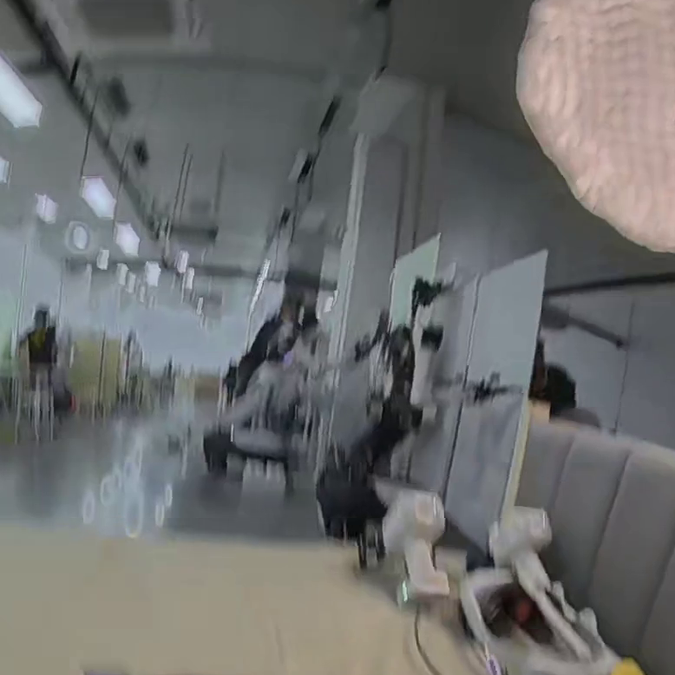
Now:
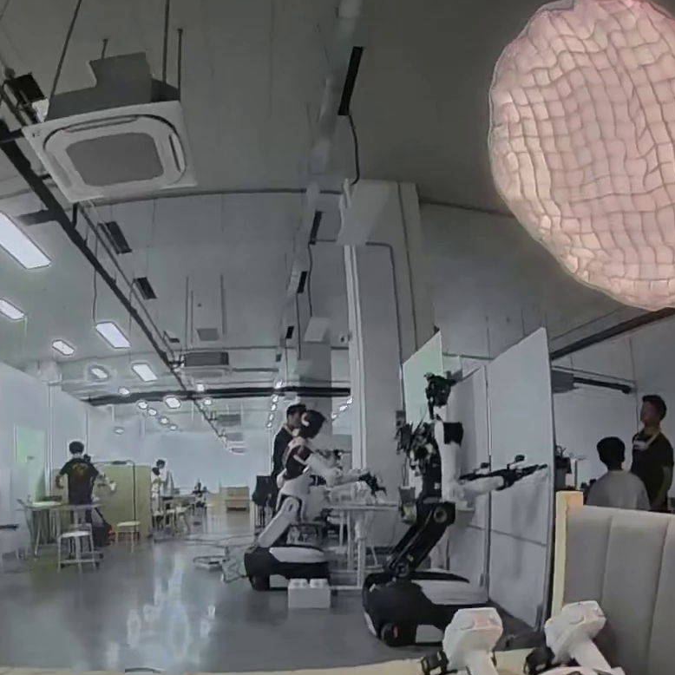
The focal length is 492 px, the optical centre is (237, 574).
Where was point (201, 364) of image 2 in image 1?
[188, 239]
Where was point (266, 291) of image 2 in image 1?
[267, 172]
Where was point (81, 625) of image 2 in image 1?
[34, 495]
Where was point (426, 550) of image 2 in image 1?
[386, 451]
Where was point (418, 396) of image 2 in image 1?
[404, 297]
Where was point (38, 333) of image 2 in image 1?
[21, 191]
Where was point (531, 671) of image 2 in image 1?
[468, 571]
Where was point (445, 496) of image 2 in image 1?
[413, 401]
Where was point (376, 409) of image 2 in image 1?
[360, 308]
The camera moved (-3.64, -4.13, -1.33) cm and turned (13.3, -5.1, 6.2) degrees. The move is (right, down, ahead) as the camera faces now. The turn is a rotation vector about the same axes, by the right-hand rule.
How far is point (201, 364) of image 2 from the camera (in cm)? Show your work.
Same point in image 1: (188, 239)
Lens distortion: too large to triangulate
Depth: about 716.2 cm
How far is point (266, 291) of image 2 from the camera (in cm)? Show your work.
Same point in image 1: (267, 172)
Lens distortion: too large to triangulate
Depth: about 674.4 cm
